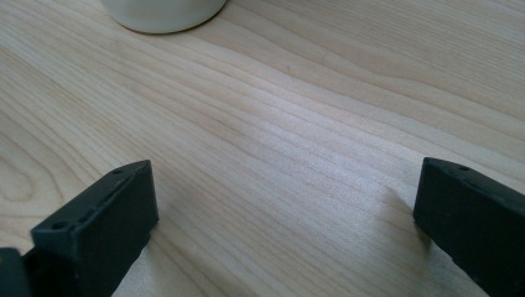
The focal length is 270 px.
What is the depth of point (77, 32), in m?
0.139
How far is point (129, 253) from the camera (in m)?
0.068
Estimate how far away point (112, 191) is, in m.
0.063
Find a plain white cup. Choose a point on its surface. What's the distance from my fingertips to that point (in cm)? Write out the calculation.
Where the fingertips would meet: at (283, 164), depth ≈ 11.2 cm
Plain white cup: at (155, 16), depth ≈ 12.7 cm
Forward = object depth - fingertip depth = 12.7 - 11.2 = 1.5 cm
Right of the fingertips ≈ -5.9 cm
Down from the fingertips ≈ -6.9 cm
Straight-line distance = sqrt(forward^2 + right^2 + down^2) = sqrt(1.5^2 + (-5.9)^2 + (-6.9)^2) = 9.2 cm
